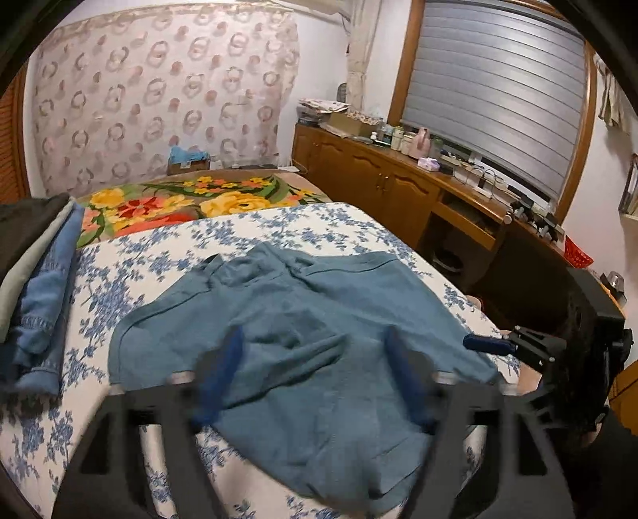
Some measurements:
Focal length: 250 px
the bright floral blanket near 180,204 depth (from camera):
94 centimetres
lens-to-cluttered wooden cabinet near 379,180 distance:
151 centimetres
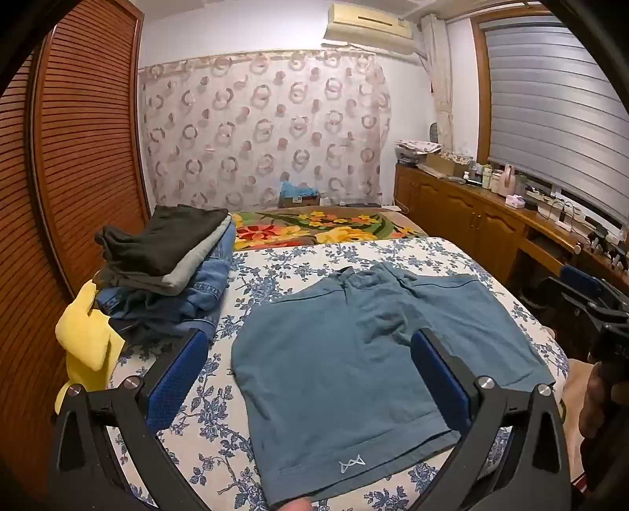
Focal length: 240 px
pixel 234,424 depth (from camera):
20 centimetres
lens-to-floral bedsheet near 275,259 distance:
48 centimetres
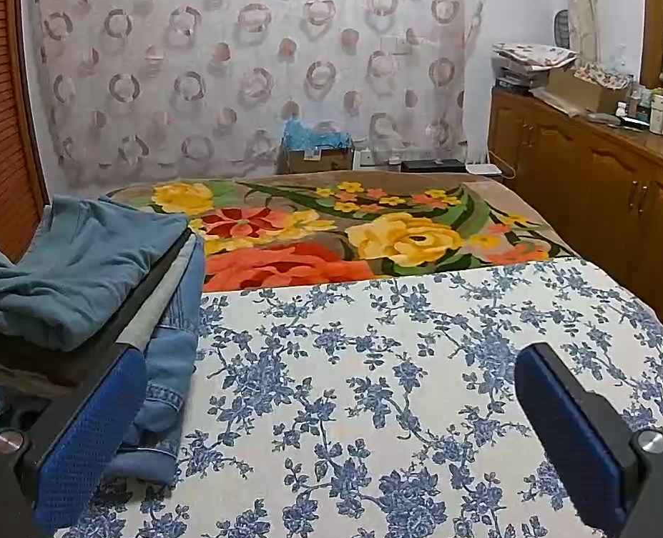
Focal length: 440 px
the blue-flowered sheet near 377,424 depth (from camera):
34 centimetres
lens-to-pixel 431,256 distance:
109 centimetres
